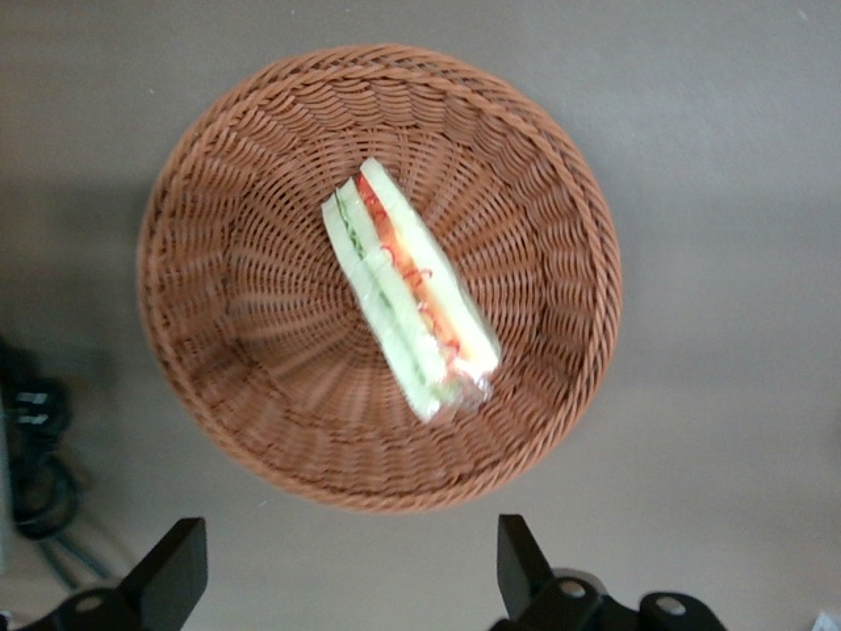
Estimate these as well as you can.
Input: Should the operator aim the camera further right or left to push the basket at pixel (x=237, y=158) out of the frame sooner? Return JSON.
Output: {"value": "right"}
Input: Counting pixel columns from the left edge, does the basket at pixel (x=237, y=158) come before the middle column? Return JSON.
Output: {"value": "yes"}
